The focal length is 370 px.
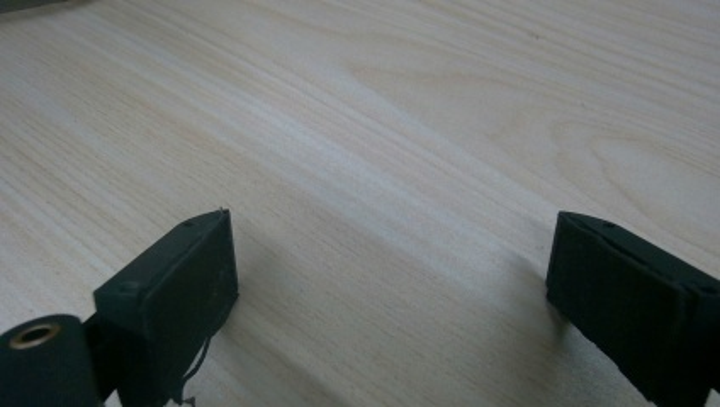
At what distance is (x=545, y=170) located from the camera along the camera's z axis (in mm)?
121

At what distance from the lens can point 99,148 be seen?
12.5 cm

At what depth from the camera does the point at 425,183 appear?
119 millimetres

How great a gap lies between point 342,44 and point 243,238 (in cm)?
8.8

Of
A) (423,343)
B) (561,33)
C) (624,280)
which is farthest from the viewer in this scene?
(561,33)

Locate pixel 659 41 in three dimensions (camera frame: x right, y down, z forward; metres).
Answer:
(0.123, -0.066, 0.150)

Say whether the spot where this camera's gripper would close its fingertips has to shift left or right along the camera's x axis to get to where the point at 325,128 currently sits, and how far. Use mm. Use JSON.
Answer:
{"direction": "left", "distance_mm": 21}

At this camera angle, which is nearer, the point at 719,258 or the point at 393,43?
the point at 719,258

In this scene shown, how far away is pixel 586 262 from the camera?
0.074m

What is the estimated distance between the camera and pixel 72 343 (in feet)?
0.166

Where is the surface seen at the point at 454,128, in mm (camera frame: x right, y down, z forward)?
(33, -26, 129)

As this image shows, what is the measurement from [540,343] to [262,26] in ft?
0.501

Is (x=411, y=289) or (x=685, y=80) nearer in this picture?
(x=411, y=289)

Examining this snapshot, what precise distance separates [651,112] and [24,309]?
0.209m

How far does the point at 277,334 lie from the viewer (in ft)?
0.320

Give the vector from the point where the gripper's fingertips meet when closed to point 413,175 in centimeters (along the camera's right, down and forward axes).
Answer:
(0.9, -1.6, 0.8)

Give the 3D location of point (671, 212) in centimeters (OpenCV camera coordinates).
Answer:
(9.7, 0.3, 11.4)

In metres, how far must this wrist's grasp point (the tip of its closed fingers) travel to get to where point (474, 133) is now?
0.047

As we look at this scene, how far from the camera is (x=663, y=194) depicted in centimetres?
11.7

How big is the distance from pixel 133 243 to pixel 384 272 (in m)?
0.075

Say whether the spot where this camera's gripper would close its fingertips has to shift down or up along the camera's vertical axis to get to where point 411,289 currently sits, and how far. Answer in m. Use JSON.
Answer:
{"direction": "down", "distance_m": 0.017}

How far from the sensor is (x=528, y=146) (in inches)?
4.93

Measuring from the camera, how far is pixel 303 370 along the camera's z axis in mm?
93

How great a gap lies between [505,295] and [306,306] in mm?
55

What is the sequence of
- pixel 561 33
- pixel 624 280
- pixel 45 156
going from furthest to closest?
pixel 561 33, pixel 45 156, pixel 624 280

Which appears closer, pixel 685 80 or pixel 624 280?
pixel 624 280
